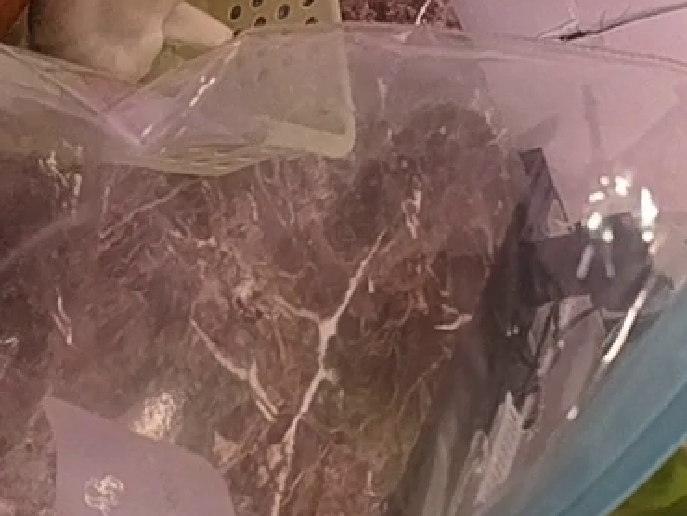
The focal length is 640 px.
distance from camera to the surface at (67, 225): 24.8cm
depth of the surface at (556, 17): 66.5cm
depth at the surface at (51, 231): 24.2cm
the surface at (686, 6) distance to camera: 58.7cm
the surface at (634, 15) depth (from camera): 62.1cm
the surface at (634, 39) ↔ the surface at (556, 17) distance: 9.2cm
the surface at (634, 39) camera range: 63.7cm
